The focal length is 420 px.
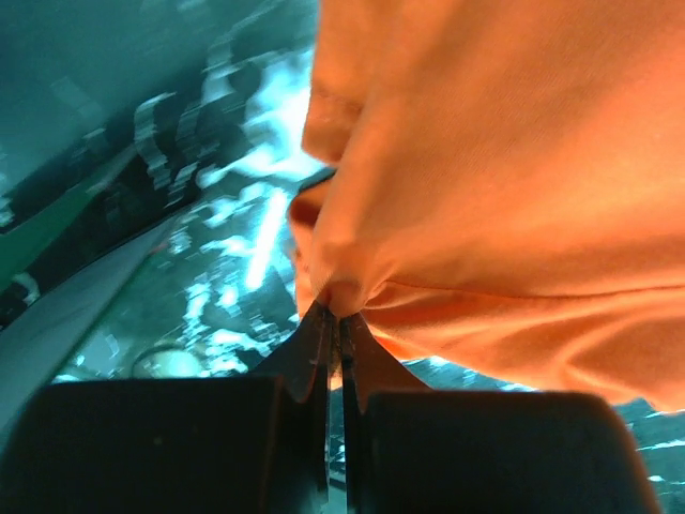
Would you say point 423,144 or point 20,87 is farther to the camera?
point 20,87

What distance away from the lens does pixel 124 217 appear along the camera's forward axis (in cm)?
18.1

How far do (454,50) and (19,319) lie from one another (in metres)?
0.29

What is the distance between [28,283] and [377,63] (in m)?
0.26

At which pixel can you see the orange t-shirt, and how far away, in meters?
(482,182), 0.116 meters

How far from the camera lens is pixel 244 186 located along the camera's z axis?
150 millimetres

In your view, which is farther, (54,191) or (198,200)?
(54,191)

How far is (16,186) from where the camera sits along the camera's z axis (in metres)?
0.19

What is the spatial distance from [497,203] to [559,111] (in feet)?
0.09

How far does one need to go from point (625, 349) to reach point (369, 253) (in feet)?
0.31

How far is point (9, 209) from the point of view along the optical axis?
200mm

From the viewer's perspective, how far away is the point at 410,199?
0.12 metres

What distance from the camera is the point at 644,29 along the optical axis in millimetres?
87

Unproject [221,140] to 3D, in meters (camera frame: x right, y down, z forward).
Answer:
(-0.041, -0.040, 0.138)

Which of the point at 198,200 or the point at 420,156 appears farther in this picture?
the point at 198,200

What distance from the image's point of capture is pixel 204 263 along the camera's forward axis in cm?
18.9

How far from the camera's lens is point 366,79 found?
4.36 inches

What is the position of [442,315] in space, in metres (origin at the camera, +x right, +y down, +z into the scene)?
(0.035, 0.019, 0.147)
